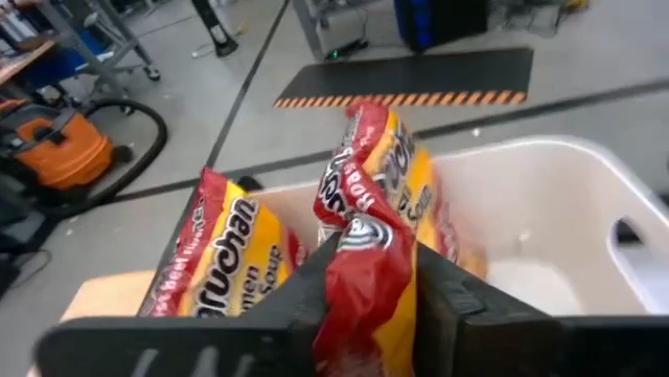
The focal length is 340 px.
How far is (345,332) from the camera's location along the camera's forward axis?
0.214ft

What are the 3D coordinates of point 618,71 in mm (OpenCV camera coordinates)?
(1200, -513, 1430)

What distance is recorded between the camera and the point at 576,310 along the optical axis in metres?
0.171

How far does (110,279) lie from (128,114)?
3.059 metres

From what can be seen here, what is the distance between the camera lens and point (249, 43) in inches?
123.19

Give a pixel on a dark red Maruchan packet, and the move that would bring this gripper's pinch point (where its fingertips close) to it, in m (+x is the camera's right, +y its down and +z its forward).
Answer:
[368,157], offset (-0.001, -0.029, -0.009)

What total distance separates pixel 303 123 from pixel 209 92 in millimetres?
1157

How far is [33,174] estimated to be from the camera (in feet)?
6.669

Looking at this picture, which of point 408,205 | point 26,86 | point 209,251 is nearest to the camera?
point 408,205

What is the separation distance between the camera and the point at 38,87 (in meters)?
2.694

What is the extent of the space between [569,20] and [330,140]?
1.423 meters

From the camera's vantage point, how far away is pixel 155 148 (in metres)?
2.267

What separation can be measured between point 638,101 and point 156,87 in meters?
3.465

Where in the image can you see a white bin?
(553, 209)

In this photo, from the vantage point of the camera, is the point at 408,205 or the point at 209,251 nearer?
the point at 408,205

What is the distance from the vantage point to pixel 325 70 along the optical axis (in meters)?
2.278

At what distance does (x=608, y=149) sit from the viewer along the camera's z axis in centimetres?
119.8

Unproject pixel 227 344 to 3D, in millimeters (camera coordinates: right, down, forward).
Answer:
(-11, 16, 34)

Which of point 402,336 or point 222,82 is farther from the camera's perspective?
point 222,82
